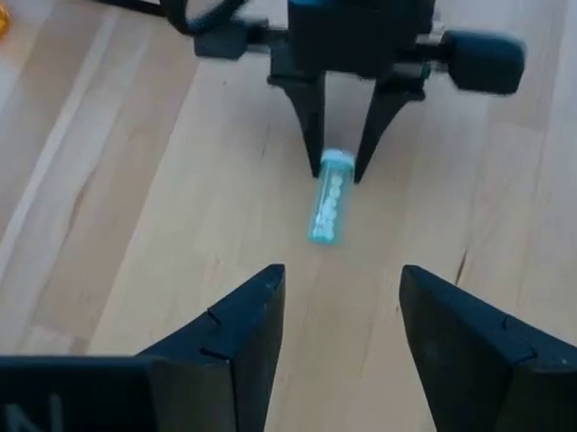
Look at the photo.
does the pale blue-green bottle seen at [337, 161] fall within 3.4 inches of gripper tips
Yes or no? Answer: no
